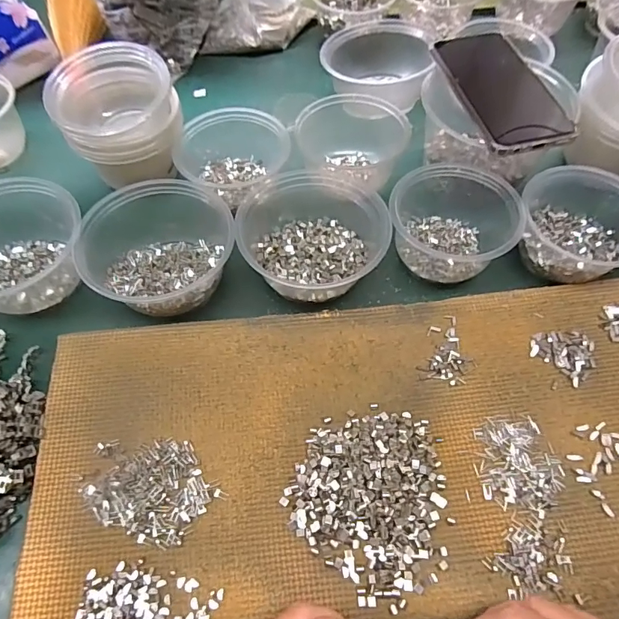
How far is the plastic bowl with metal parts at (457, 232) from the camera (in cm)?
41.1
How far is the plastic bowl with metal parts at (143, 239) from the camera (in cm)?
39.9
